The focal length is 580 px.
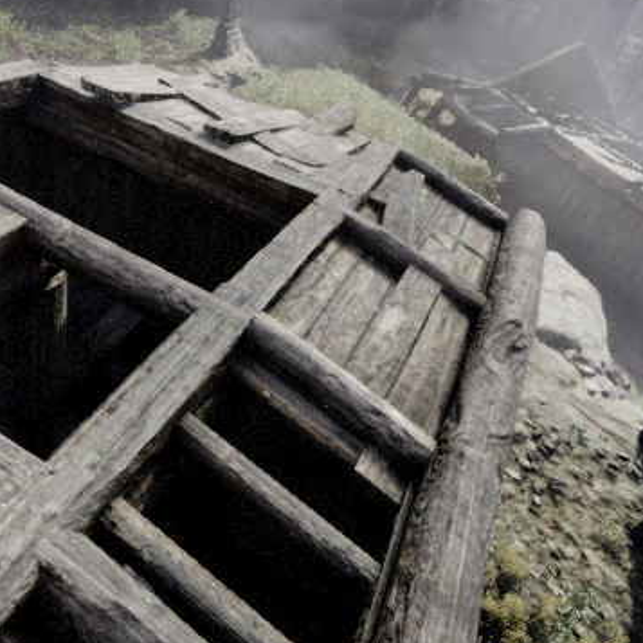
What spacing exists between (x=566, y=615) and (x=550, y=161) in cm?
2197

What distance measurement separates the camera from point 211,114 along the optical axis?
7.58 m

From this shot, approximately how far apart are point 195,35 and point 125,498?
73.6 feet

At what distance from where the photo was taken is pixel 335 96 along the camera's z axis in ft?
65.1

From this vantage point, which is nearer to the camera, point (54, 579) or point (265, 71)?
point (54, 579)

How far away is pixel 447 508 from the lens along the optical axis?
416 cm

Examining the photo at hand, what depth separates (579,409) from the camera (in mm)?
11301

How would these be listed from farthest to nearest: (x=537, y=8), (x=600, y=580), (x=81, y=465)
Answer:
1. (x=537, y=8)
2. (x=600, y=580)
3. (x=81, y=465)

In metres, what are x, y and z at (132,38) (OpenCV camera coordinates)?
(-7.36, -11.00, 20.32)

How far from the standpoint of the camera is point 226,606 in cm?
352

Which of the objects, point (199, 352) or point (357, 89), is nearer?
point (199, 352)

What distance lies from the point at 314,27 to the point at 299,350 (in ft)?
109

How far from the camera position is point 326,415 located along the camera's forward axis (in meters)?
4.74

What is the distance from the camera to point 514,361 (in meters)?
5.63

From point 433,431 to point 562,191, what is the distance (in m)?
23.4

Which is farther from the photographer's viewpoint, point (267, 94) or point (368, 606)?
point (267, 94)

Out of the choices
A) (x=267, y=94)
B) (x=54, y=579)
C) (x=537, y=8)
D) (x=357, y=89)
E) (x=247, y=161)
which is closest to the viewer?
(x=54, y=579)

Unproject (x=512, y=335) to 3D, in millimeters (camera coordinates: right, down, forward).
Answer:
(1758, 80, 5774)

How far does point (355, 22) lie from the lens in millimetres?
33122

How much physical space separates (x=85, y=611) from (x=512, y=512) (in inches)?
281

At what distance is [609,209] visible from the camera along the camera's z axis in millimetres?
23851

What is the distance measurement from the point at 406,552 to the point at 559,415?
778 centimetres

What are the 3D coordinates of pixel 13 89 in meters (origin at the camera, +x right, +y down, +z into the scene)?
(-3.99, -3.00, 6.69)
